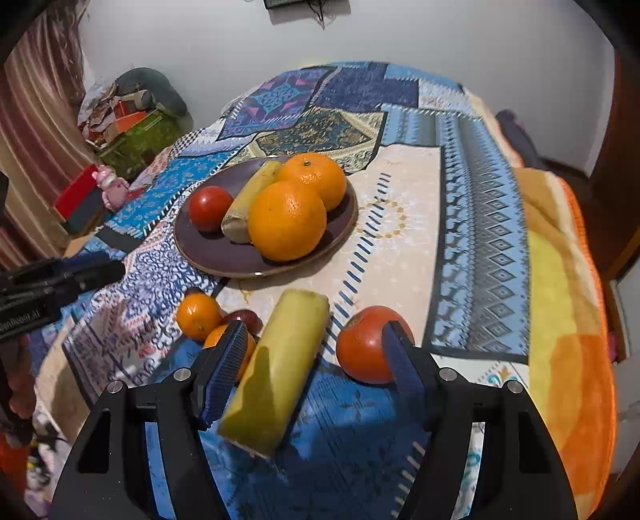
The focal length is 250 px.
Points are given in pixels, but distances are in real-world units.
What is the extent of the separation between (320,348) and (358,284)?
5.9cm

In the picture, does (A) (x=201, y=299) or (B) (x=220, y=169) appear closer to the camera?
(A) (x=201, y=299)

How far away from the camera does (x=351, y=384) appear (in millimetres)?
143

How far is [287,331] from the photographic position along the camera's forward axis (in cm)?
14.5

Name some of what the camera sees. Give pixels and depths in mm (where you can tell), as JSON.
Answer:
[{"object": "dark brown plate", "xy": [343, 224], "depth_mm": 220}, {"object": "orange-yellow blanket", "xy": [560, 319]}, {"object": "patchwork cloth", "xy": [460, 200], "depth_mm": 201}, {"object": "red tomato", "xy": [209, 208], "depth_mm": 218}, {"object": "dark red fruit", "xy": [246, 316]}, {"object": "pink toy", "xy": [110, 184], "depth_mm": 704}]

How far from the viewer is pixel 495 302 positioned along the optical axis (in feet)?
0.484

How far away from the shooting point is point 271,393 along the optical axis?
12.3 cm

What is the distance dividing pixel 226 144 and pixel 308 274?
15.74 inches

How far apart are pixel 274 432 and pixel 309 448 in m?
0.026

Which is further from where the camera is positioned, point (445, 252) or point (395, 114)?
point (395, 114)

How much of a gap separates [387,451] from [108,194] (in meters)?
1.135

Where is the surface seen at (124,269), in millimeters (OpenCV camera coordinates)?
(-139, 3, 145)

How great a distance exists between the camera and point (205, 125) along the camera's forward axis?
1378 mm

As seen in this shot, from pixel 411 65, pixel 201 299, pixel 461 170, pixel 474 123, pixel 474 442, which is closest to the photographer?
pixel 474 442

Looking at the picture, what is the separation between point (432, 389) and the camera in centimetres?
6.6

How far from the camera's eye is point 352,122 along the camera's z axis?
36.5 centimetres

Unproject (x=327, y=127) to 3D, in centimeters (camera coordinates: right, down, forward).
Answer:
(2.4, -22.1, 35.2)

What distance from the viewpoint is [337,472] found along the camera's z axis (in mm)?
107
